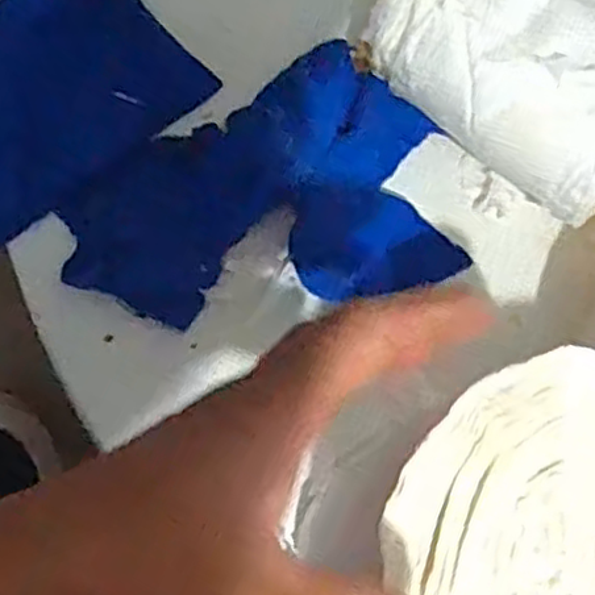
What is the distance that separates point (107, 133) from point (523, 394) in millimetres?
303

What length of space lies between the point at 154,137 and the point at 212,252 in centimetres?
8.1

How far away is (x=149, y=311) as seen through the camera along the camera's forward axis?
440 mm

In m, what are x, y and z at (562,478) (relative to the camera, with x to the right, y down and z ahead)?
(0.083, 0.057, 0.264)

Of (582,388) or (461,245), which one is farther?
(461,245)

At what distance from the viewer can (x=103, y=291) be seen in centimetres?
44.2

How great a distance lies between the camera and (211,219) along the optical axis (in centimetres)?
46.1

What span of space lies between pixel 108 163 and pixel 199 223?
0.065 meters

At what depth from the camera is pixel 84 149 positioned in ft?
1.552

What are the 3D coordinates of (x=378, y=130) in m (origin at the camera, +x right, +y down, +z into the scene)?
(0.048, -0.098, 0.486)

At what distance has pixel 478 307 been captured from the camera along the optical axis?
9.93 inches

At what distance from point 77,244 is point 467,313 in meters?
0.264

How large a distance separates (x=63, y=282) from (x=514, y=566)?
0.280 meters

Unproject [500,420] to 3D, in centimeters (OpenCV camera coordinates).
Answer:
(6.6, 4.0, 27.1)

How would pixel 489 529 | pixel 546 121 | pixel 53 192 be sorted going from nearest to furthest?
1. pixel 489 529
2. pixel 546 121
3. pixel 53 192

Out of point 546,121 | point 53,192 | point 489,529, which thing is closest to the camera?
point 489,529

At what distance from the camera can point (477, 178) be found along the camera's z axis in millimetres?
487

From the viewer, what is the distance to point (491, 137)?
0.439 metres

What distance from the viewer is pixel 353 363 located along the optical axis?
236 millimetres

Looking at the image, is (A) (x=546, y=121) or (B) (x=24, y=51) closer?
(A) (x=546, y=121)

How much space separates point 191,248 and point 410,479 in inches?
9.02

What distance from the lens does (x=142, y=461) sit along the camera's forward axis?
0.767ft
